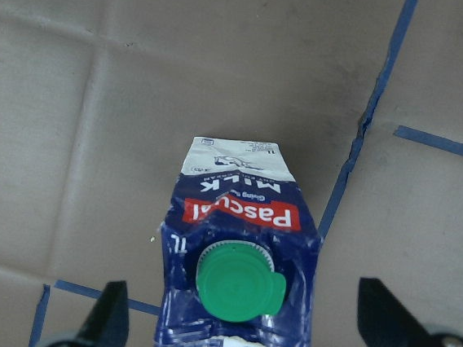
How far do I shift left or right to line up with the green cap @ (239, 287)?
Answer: 0.1 centimetres to the left
